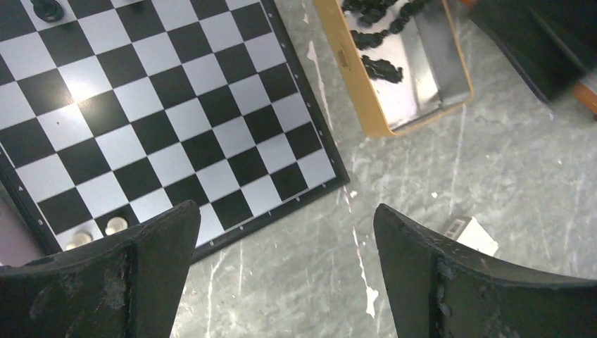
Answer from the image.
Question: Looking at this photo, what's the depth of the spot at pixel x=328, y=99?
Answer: 34.0 centimetres

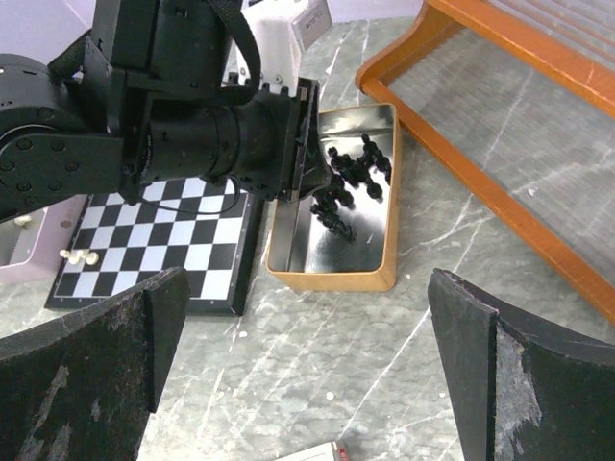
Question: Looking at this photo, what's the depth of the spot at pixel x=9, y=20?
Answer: 68.9 centimetres

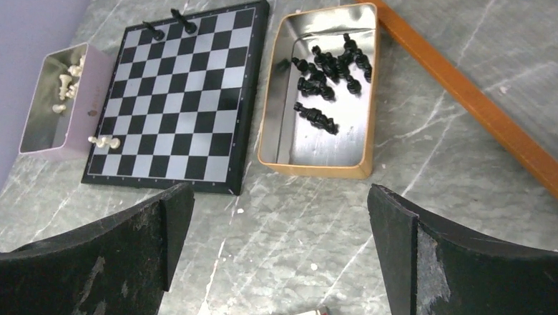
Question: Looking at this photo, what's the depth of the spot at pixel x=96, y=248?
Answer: 7.9 centimetres

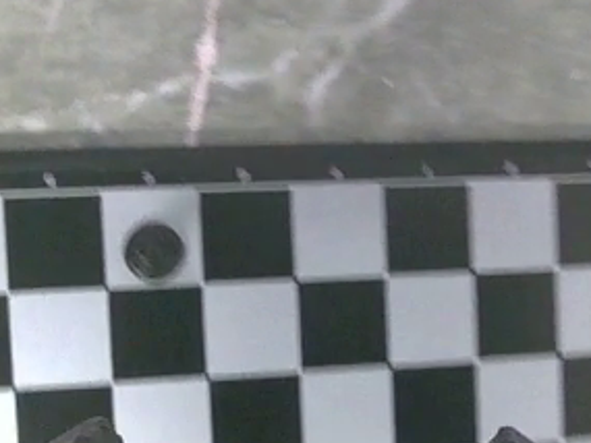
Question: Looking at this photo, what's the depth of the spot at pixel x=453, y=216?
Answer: 31.8 centimetres

